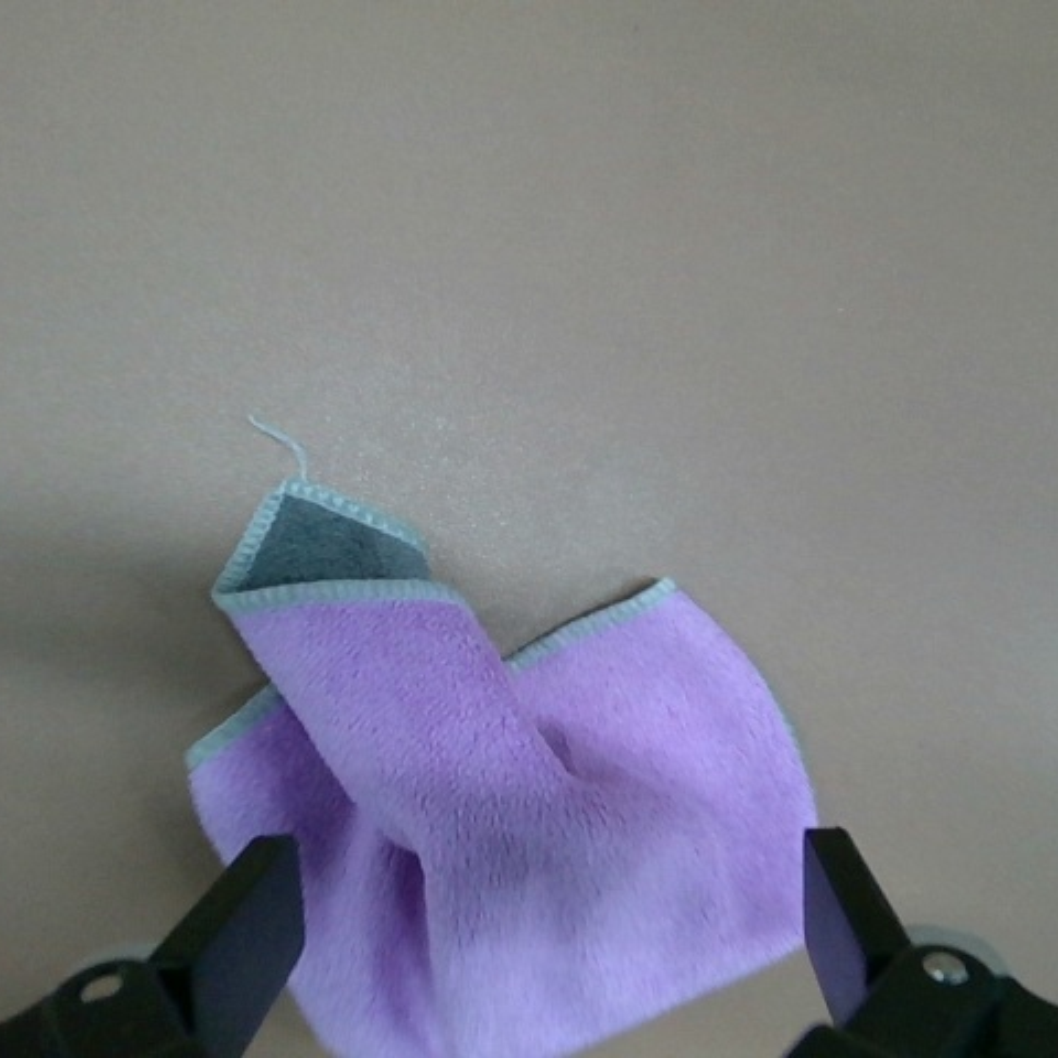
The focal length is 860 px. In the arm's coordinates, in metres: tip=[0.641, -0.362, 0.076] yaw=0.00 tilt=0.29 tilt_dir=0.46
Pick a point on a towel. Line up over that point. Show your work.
Towel: pixel (508, 838)
Where the gripper would land: (510, 769)
Gap right in the picture ≈ -0.001 m
Gap up in the picture ≈ -0.018 m
Picture right, in the arm's axes = (cos(yaw), sin(yaw)) = (cos(0.00), sin(0.00)) = (1.000, 0.000)
Picture up, in the arm's axes = (-sin(yaw), cos(yaw)) = (0.000, 1.000)
Move = gap right × picture right + gap up × picture up = -0.001 × (1.000, 0.000) + (-0.018) × (0.000, 1.000) = (-0.001, -0.018) m
Target = tip + move = (0.641, -0.362) + (-0.001, -0.018) = (0.640, -0.380) m
Distance to move = √((-0.001)² + (-0.018)²) = 0.018 m
Lined up before moving (within 0.02 m)? 0.018 < 0.02, so yes
